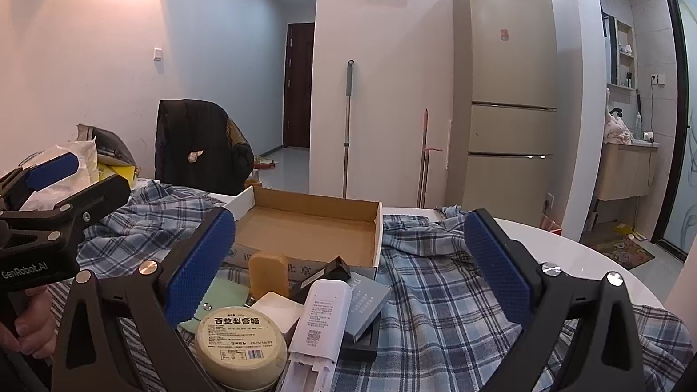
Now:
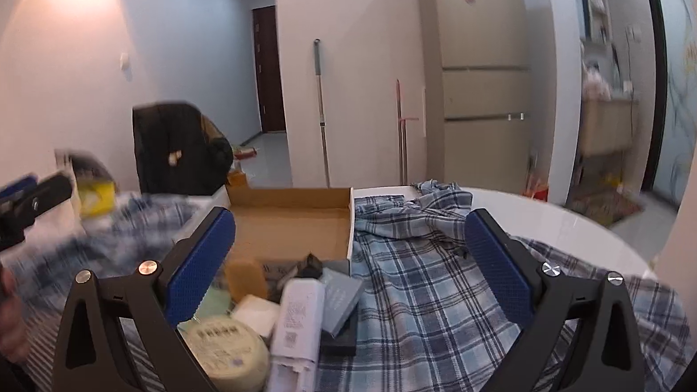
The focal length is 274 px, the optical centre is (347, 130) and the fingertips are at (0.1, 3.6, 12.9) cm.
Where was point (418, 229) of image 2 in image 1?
[442, 248]
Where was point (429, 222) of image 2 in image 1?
[454, 241]
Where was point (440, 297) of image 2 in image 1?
[461, 313]
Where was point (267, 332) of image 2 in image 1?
[287, 329]
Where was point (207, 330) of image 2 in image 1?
[227, 320]
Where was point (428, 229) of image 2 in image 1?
[453, 249]
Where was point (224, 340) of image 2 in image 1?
[243, 331]
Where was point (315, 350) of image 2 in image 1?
[336, 351]
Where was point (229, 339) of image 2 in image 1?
[249, 330]
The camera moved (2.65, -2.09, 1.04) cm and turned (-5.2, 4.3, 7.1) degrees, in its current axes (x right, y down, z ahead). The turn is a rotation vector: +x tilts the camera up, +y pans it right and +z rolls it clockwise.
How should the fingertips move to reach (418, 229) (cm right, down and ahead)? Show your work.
Same point in image 1: (442, 248)
Lens distortion: too large to triangulate
Estimated depth ≈ 35.3 cm
Right of the camera ≈ 9.8 cm
Down from the camera ≈ 13.7 cm
Offset = (right, down, depth) − fingertips = (9.8, 13.7, 35.3) − (0.1, 3.6, 12.9) = (9.7, 10.1, 22.4) cm
Would closing now pinch that exact spot? no
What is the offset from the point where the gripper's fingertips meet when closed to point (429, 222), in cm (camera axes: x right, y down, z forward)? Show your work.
Same point in image 1: (454, 241)
Lens distortion: too large to triangulate
Estimated depth ≈ 34.3 cm
Right of the camera ≈ 11.0 cm
Down from the camera ≈ 12.4 cm
Offset = (right, down, depth) − fingertips = (11.0, 12.4, 34.3) − (0.1, 3.6, 12.9) = (10.9, 8.8, 21.4) cm
Would closing now pinch that exact spot? no
